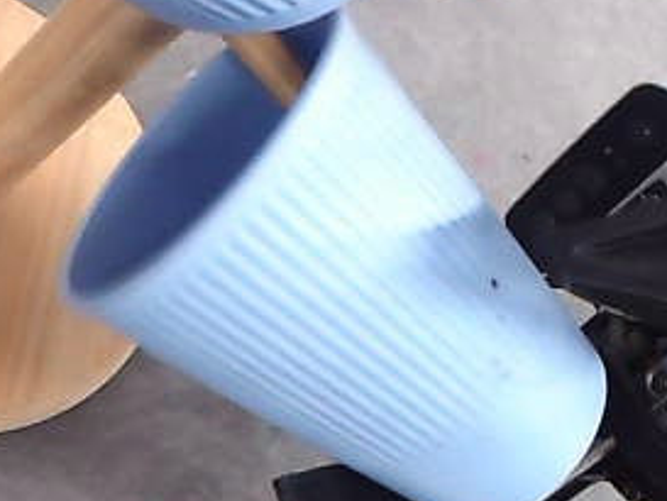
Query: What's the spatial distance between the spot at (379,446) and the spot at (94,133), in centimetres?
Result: 19.3 centimetres
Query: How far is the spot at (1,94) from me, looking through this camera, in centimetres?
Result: 30.0 centimetres
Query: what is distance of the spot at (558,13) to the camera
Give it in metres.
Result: 0.632 metres
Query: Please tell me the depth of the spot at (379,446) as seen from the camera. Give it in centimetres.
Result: 22.8 centimetres
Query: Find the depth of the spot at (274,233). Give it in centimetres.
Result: 19.0 centimetres
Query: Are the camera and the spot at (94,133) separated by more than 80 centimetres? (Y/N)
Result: N
